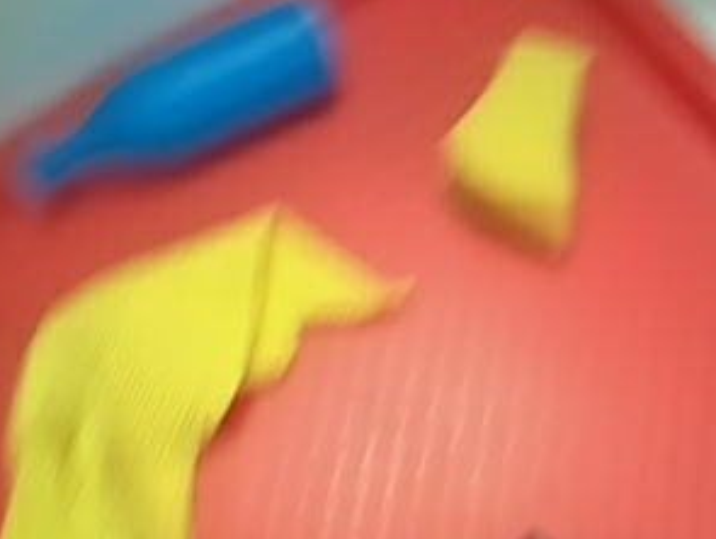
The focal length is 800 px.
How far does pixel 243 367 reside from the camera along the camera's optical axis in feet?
0.797

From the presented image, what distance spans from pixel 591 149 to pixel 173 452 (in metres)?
0.168

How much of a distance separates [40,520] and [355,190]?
5.55 inches

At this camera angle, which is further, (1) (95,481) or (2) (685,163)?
(2) (685,163)

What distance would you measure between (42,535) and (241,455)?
2.32 inches

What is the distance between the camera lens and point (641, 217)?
261mm

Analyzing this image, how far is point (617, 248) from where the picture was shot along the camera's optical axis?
256 millimetres

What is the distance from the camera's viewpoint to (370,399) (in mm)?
242

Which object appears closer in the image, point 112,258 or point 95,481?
point 95,481

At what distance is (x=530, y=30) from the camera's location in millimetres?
299

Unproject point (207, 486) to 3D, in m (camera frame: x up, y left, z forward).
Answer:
(-0.063, 0.045, 0.234)

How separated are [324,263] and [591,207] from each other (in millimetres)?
89

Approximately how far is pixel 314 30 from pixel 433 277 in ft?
0.306

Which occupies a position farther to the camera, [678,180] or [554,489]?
[678,180]

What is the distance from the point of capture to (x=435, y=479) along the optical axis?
0.228 metres

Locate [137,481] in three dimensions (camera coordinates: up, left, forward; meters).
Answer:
(-0.059, 0.063, 0.224)

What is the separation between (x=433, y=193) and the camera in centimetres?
27.2

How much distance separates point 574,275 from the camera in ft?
0.831

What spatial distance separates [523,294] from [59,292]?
15.2 cm

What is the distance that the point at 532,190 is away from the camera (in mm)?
245

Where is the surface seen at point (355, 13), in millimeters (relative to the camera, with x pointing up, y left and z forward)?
(94, 1, 312)
